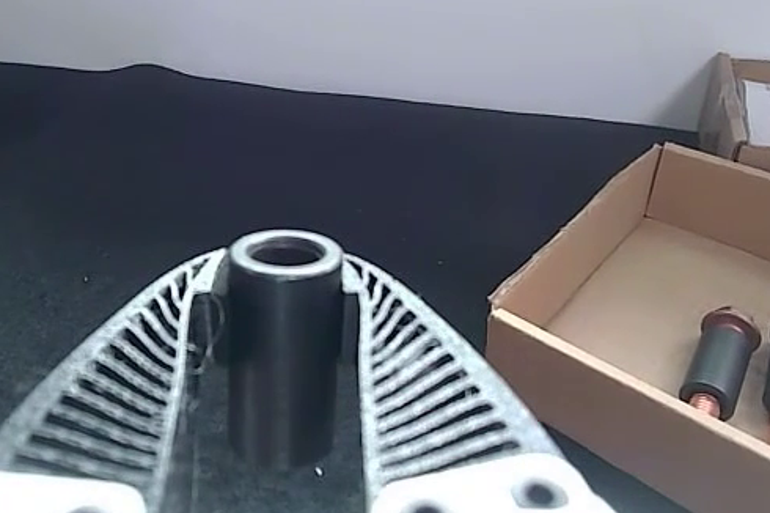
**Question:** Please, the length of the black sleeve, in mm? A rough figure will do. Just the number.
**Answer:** 42

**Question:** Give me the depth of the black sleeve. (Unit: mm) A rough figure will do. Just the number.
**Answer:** 120

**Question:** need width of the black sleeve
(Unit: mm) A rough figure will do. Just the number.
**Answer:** 19

